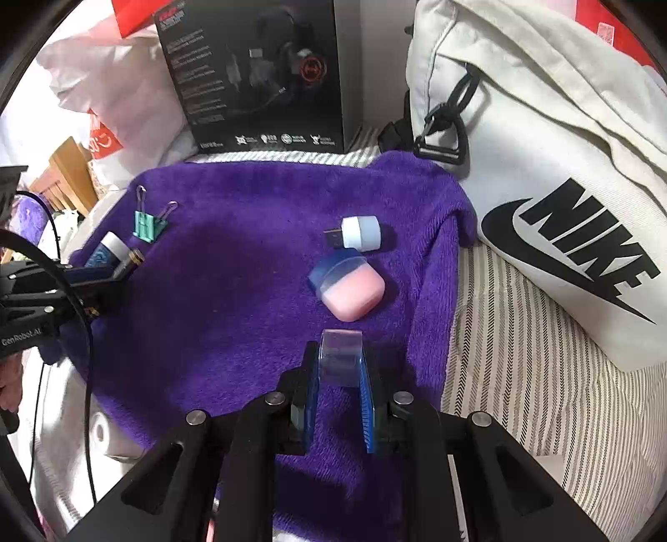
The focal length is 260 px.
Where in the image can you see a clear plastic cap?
(340, 371)

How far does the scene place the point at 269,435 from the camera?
63 mm

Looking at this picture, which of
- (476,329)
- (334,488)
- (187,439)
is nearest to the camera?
(187,439)

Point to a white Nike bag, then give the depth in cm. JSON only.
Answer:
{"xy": [542, 167], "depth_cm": 9.1}

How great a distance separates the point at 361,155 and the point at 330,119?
0.05 meters

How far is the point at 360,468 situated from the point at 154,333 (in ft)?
0.52

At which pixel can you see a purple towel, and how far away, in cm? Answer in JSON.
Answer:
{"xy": [233, 250], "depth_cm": 17.9}

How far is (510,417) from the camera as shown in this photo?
0.357 ft

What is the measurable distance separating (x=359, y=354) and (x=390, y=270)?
2.60 inches

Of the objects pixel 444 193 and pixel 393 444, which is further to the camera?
pixel 444 193

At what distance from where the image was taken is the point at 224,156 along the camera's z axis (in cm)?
27.8

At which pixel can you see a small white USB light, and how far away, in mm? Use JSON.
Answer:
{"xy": [359, 234], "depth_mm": 154}

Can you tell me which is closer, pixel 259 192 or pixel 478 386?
pixel 478 386

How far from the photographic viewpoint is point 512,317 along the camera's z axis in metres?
0.14

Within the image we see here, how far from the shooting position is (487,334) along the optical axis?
0.453 feet

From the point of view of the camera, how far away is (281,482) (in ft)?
0.32

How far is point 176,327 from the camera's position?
0.15 m

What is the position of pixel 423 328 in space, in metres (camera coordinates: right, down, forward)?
(0.040, 0.021, 0.116)

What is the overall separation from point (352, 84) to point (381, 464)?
1.033 feet

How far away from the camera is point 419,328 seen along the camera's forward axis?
0.12 m

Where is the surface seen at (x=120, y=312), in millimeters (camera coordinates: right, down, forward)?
(-184, 24, 156)
